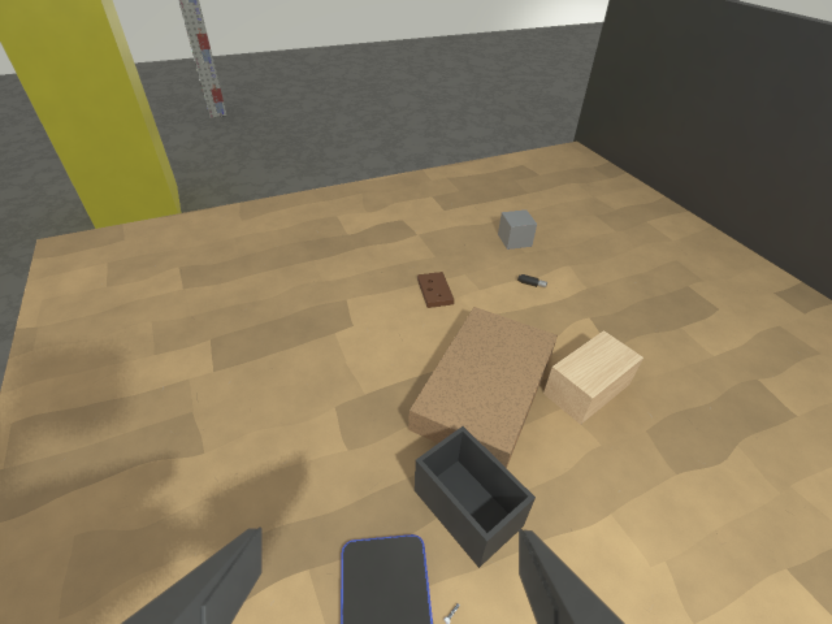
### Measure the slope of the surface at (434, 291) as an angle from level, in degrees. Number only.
1

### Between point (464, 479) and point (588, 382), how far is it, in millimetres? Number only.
173

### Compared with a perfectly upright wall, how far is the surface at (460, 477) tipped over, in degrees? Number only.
89

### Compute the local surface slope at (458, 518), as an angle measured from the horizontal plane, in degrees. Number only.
89

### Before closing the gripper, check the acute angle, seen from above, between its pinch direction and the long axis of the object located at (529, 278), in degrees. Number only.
22

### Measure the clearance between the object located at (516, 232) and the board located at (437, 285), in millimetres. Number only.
135

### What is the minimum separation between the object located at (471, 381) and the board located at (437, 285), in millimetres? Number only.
50

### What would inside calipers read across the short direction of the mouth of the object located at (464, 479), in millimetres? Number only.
51

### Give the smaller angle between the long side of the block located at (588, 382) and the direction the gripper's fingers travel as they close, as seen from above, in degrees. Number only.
39

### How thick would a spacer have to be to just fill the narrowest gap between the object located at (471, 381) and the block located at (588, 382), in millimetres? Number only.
8

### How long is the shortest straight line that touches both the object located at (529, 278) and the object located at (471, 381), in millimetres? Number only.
122

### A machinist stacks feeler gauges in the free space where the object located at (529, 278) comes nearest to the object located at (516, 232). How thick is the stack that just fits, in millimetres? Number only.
79

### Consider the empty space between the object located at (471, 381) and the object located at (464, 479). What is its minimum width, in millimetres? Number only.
5

